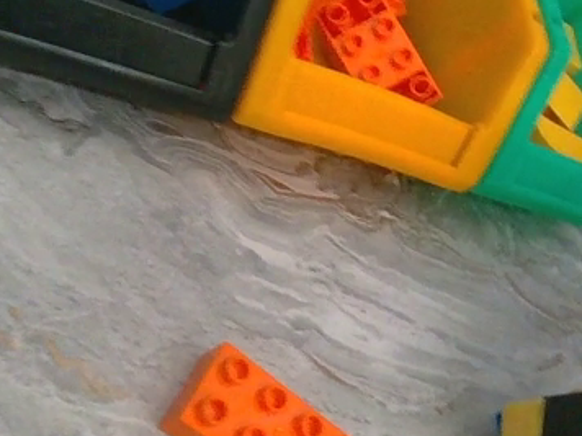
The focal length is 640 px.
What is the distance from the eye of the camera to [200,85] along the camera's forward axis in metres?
0.228

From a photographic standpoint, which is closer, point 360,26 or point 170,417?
point 170,417

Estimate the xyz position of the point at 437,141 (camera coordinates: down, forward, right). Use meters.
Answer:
(-0.032, 0.279, 0.061)

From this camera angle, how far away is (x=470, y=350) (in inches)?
11.68

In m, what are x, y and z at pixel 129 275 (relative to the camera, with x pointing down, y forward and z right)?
(0.020, 0.221, -0.056)

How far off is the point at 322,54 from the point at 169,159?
10.1 cm

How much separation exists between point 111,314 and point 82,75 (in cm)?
8.1

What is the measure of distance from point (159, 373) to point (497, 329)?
0.578ft

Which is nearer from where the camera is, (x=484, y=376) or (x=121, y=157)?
(x=121, y=157)

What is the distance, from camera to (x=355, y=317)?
268 mm

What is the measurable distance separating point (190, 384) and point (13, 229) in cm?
7.8

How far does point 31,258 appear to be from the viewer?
0.205 m

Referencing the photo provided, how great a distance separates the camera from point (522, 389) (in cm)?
30.5

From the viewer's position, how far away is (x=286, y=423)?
0.681ft

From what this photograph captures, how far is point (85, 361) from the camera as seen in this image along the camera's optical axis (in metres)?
0.200

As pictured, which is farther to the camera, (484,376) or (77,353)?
(484,376)

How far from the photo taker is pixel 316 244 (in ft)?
0.896
